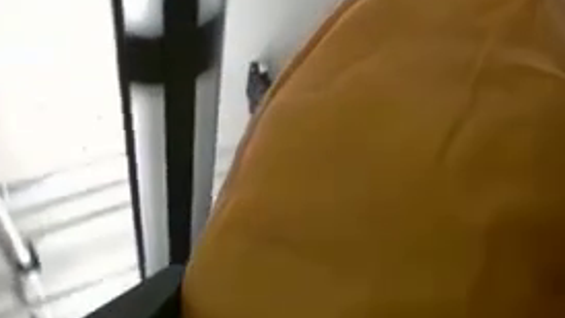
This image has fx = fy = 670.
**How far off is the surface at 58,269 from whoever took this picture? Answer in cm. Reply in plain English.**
Close to 311.3 centimeters.

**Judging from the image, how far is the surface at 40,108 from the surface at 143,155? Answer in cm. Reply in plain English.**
About 103.2 centimeters, straight-line.

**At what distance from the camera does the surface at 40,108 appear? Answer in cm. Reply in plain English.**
Looks like 235.8 centimeters.

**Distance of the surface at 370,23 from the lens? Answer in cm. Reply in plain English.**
About 9.0 centimeters from the camera.

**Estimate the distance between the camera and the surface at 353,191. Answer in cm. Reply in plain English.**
It's roughly 8.1 centimeters from the lens.

